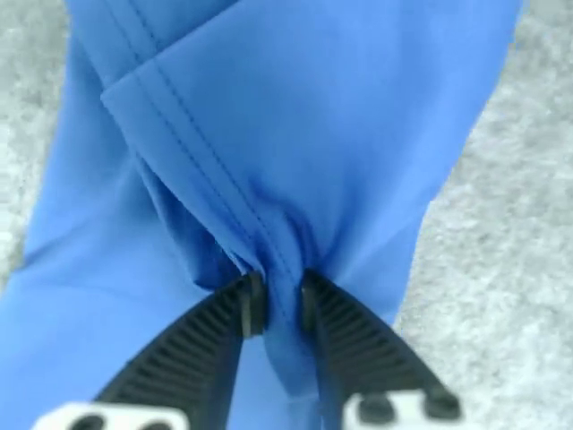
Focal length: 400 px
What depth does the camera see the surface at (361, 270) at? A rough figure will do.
5 inches
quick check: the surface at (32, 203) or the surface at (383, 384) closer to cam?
The surface at (383, 384)
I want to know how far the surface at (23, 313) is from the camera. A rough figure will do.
6 inches
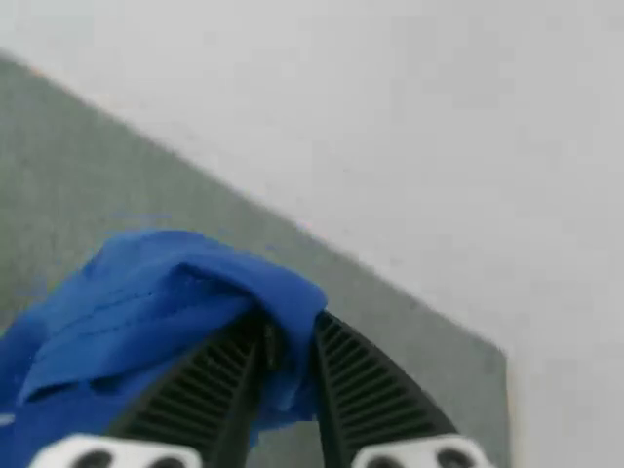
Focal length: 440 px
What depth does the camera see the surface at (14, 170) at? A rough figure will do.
16 inches
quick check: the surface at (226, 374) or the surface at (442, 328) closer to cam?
The surface at (226, 374)
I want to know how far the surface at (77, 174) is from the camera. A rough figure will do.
17 inches
